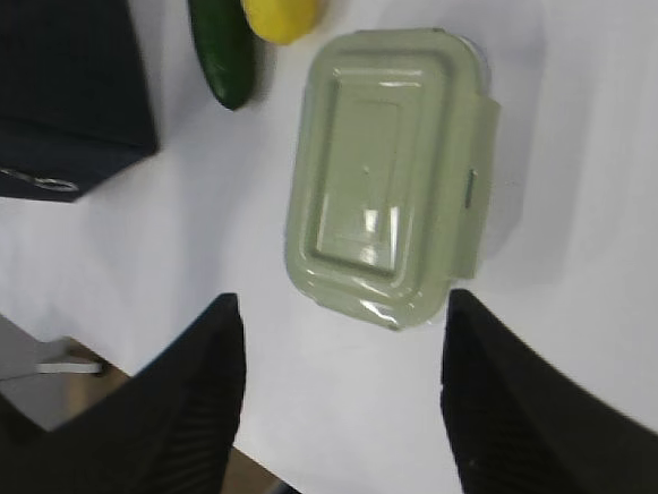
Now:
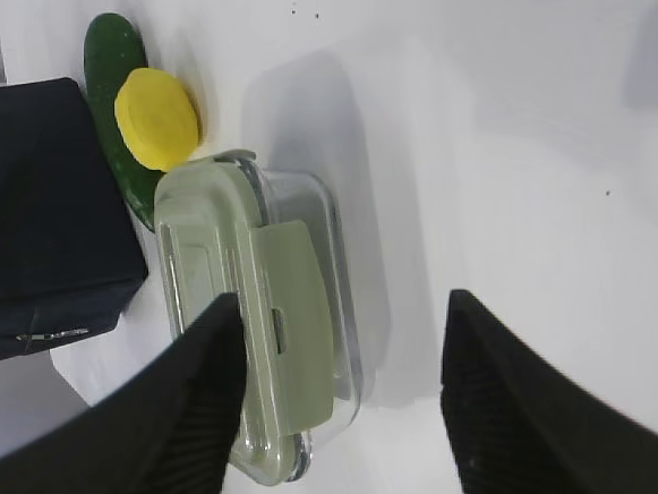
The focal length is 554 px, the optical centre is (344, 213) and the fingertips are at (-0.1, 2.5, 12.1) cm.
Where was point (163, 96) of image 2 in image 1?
out of view
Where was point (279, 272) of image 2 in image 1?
[484, 139]
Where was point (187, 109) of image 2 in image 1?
out of view
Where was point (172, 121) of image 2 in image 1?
out of view
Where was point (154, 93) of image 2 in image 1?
out of view
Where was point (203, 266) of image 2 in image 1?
[385, 121]
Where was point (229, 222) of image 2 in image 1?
[451, 84]
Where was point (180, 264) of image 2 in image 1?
[340, 119]
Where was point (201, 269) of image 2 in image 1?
[379, 123]
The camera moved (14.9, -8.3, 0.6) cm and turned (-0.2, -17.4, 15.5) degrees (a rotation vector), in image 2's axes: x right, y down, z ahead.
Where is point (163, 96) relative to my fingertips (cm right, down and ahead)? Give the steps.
In image 1: out of view, so can't triangulate
Depth ≈ 34.3 cm
Right of the camera = (x - centre x) · depth / focal length = (163 - 344) · 34.3 / 554 = -11.2 cm
Down from the camera = (y - centre y) · depth / focal length = (96 - 213) · 34.3 / 554 = -7.2 cm
Offset = (right, down, depth) - fingertips = (-11.2, -7.2, 34.3) - (-0.1, 2.5, 12.1) = (-11.1, -9.7, 22.2) cm
Between the fingers? no
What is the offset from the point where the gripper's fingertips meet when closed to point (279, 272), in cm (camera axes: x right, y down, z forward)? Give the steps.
In image 1: (484, 139)
Lens distortion: small
Corrected for the turn = (484, 139) rotated by (0.2, 17.4, -15.5) degrees = (652, 63)
Disparity in x = 652 - 279 = 373 px
Pixels from centre = 652 - 344 = 308 px
Depth = (focal length · move right - pixels from centre · move ahead) / disparity = (554 · 14.9 - 308 · 0.6) / 373 = (8254.6 - 184.8) / 373 = 8069.8 / 373 = 21.6 cm
Right of the camera = (x - centre x) · depth / focal length = (279 - 344) · 21.6 / 554 = -2.5 cm
Down from the camera = (y - centre y) · depth / focal length = (272 - 213) · 21.6 / 554 = 2.3 cm
Offset = (right, down, depth) - fingertips = (-2.5, 2.3, 21.6) - (-0.1, 2.5, 12.1) = (-2.4, -0.2, 9.5) cm
Between the fingers? no
